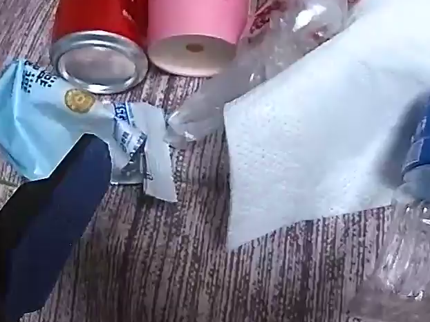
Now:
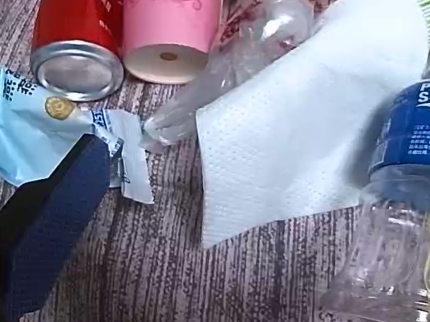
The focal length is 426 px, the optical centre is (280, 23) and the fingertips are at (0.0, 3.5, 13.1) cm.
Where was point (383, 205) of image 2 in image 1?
[418, 206]
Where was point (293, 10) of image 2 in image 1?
[326, 0]
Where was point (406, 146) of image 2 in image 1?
out of view
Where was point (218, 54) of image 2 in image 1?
[247, 46]
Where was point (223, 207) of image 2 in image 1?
[250, 207]
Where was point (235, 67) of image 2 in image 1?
[265, 60]
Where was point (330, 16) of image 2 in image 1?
[363, 7]
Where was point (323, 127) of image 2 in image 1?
[356, 123]
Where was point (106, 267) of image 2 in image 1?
[126, 266]
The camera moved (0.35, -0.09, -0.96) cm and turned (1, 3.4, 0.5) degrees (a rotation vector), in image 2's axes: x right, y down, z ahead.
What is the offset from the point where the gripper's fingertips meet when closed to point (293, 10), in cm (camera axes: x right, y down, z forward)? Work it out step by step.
In image 1: (326, 0)
Lens distortion: small
Without the rotation = (326, 0) rotated by (-1, -3.4, -0.5) degrees = (300, 7)
Disparity in x = 300 - 293 = 7 px, too small to triangulate
Estimated depth ~ 20.9 cm
Right of the camera = (x - centre x) * depth / focal length = (293 - 280) * 20.9 / 426 = 0.6 cm
Down from the camera = (y - centre y) * depth / focal length = (10 - 23) * 20.9 / 426 = -0.6 cm
Offset = (right, down, depth) - fingertips = (0.6, -0.6, 20.9) - (0.0, 3.5, 13.1) = (0.6, -4.1, 7.8) cm
Would the fingertips close on that exact spot? no
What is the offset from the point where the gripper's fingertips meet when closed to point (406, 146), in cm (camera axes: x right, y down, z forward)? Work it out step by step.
In image 1: out of view, so can't triangulate
Estimated depth ~ 18.0 cm
Right of the camera ~ 5.7 cm
Down from the camera ~ 5.5 cm
Offset = (right, down, depth) - fingertips = (5.7, 5.5, 18.0) - (0.0, 3.5, 13.1) = (5.7, 2.0, 4.9) cm
Would the fingertips close on that exact spot? no
